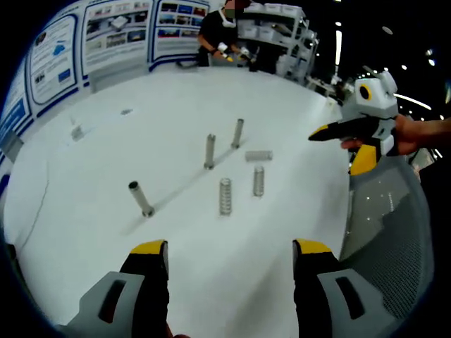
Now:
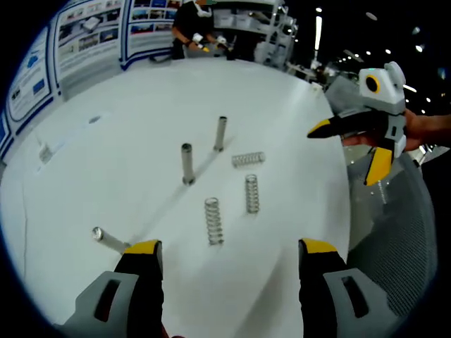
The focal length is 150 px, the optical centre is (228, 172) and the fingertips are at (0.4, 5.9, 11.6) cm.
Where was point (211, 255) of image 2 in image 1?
[219, 224]
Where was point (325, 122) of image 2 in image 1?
[324, 126]
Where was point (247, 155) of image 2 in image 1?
[259, 152]
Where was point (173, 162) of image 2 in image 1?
[196, 151]
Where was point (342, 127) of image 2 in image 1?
[340, 132]
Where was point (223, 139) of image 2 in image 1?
[239, 137]
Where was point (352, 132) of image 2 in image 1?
[349, 136]
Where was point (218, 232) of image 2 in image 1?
[228, 206]
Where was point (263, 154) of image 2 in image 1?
[272, 153]
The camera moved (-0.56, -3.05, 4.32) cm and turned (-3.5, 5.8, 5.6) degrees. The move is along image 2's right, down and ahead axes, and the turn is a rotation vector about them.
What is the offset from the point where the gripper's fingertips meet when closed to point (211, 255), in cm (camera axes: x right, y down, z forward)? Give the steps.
Same point in image 1: (219, 224)
Lens distortion: too large to triangulate
Estimated depth: about 13.5 cm
Right of the camera: about -1.7 cm
Down from the camera: about 8.5 cm
From the fingertips = (right, down, depth) - fingertips = (-1.7, 8.5, 13.5) - (0.4, 5.9, 11.6) = (-2.1, 2.6, 1.9) cm
Between the fingers? no
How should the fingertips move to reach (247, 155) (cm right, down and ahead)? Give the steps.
Same point in image 1: (259, 152)
Lens distortion: too large to triangulate
Estimated depth: about 22.4 cm
Right of the camera = (x - centre x) * depth / focal length = (247 - 228) * 22.4 / 150 = 2.8 cm
Down from the camera = (y - centre y) * depth / focal length = (155 - 172) * 22.4 / 150 = -2.5 cm
From the fingertips = (right, down, depth) - fingertips = (2.8, -2.5, 22.4) - (0.4, 5.9, 11.6) = (2.4, -8.4, 10.8) cm
Between the fingers? no
